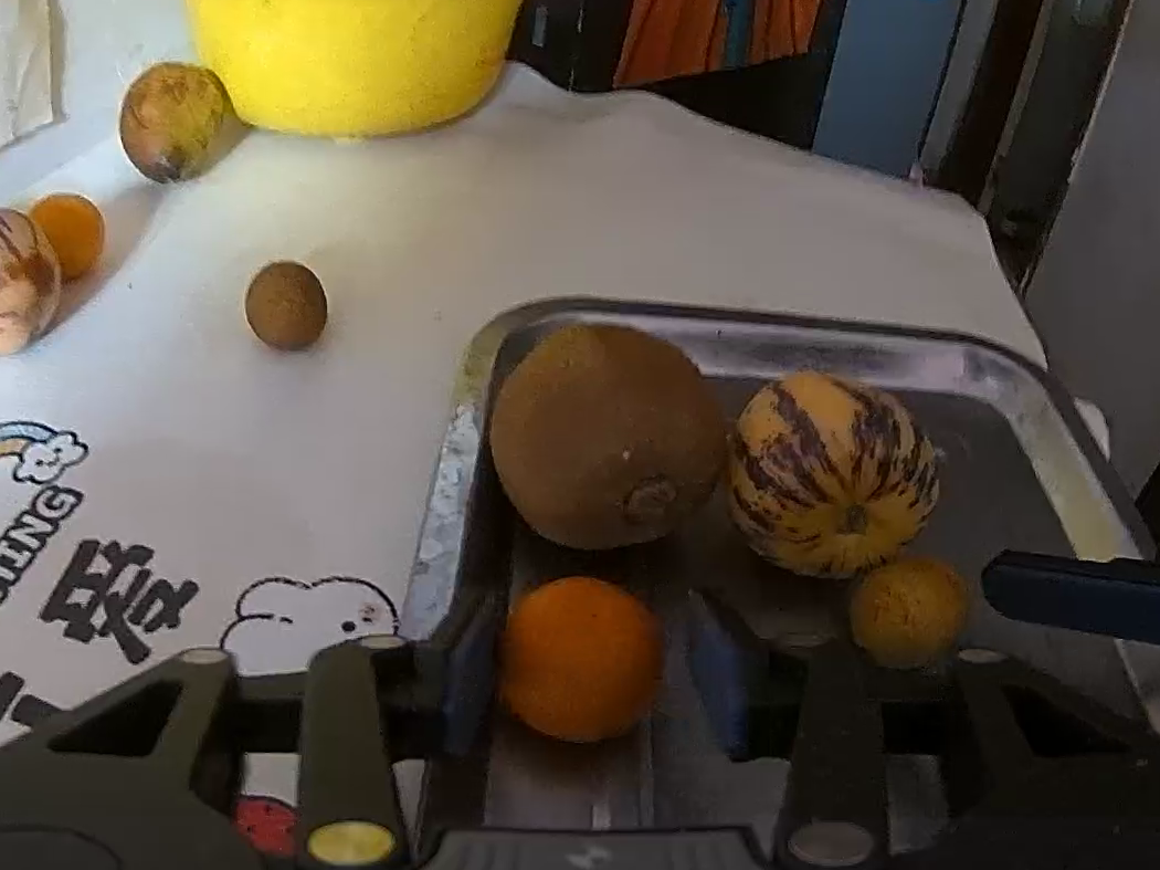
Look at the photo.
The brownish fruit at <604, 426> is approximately 5.5 cm in width.
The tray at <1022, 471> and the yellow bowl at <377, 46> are 31.3 cm apart.
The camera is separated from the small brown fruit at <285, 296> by 24.2 cm.
